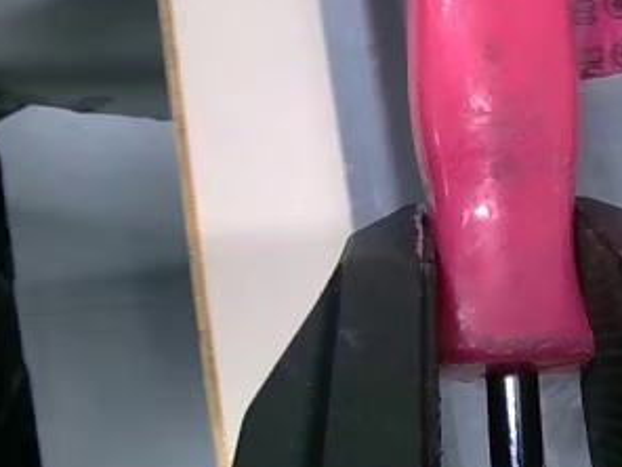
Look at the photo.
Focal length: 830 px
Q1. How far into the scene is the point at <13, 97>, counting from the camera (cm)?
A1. About 26.6 cm.

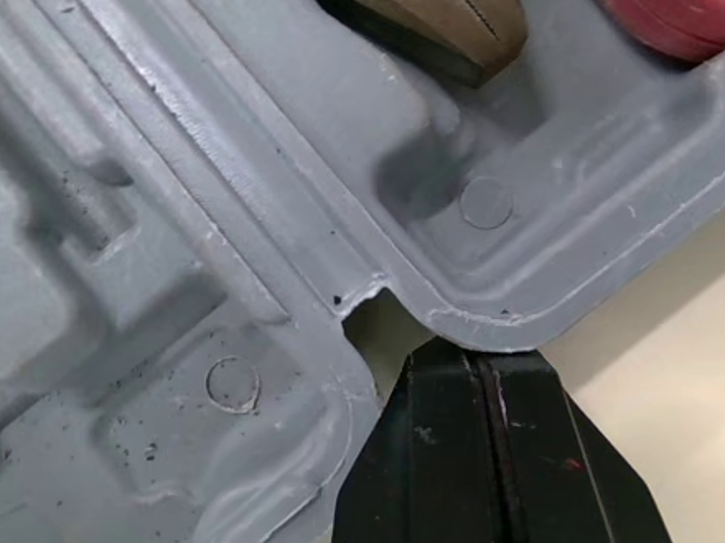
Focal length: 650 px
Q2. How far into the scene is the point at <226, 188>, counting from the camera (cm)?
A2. About 8.6 cm.

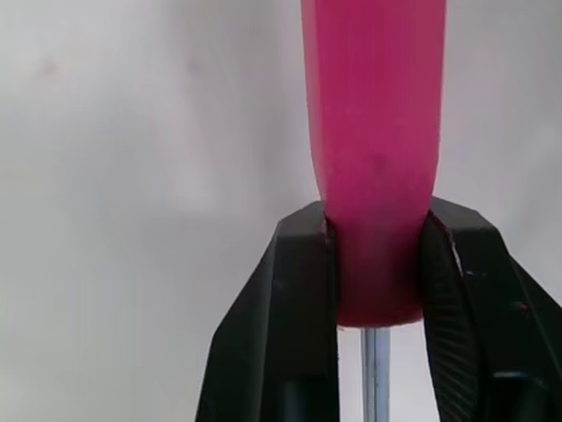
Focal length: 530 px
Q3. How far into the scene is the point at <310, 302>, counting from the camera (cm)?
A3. About 6.7 cm.

